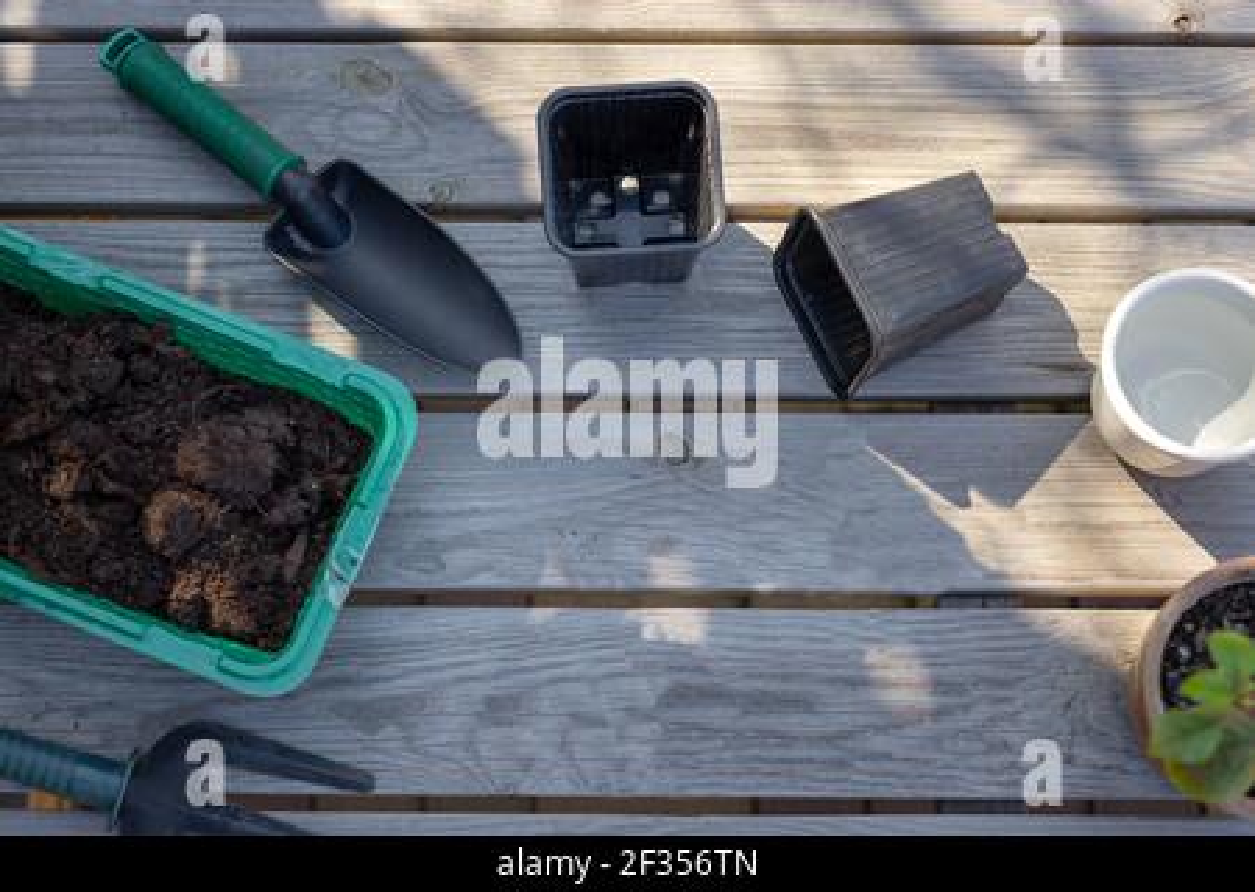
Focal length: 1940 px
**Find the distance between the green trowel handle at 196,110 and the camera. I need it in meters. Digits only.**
0.988

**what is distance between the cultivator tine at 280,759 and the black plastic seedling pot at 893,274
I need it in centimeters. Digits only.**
38.9

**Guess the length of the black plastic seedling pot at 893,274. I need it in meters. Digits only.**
0.112

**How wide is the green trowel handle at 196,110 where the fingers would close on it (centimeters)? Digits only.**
2.4

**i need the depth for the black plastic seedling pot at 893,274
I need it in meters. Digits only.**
0.966

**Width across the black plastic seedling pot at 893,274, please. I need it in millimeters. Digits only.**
78

